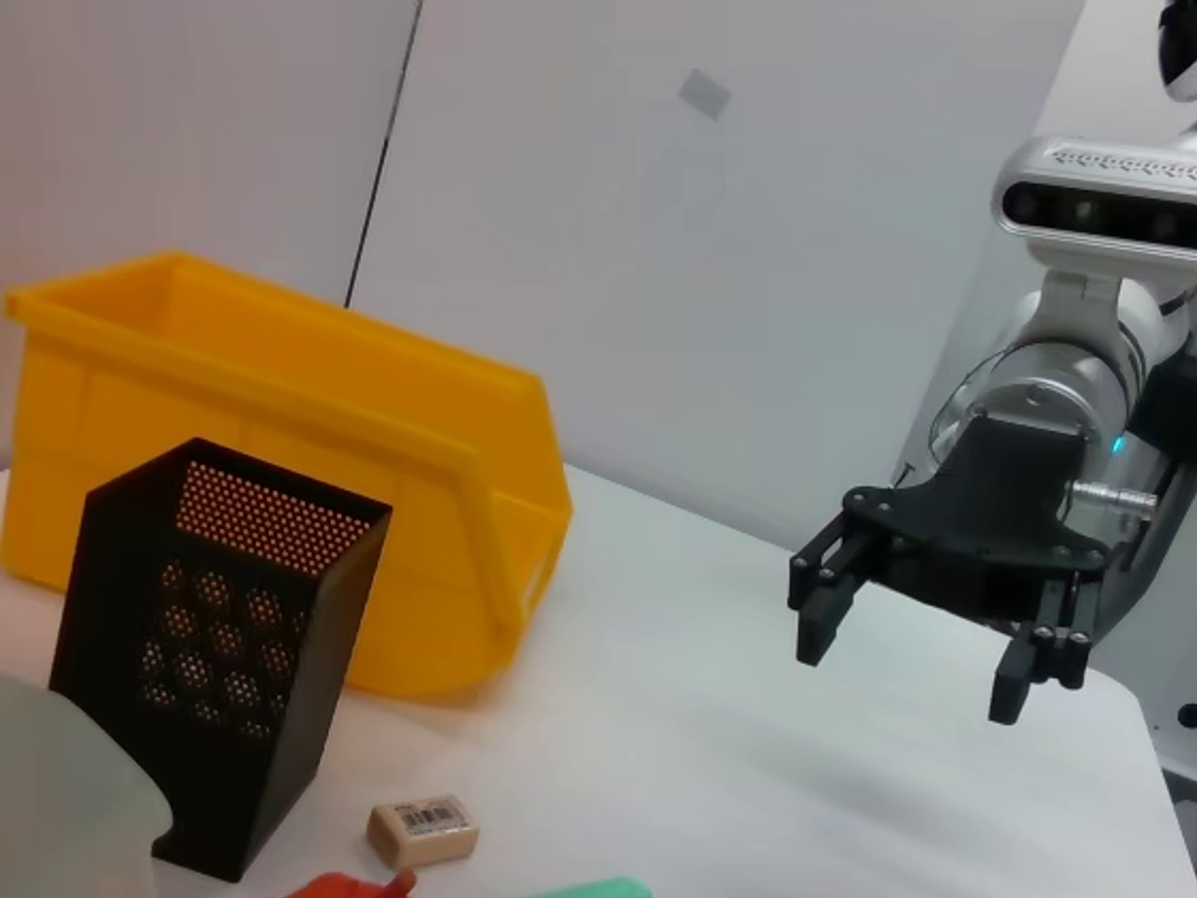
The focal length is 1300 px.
How broad is the eraser? A rough figure will do. Tell me briefly. -> The eraser: about 2 cm.
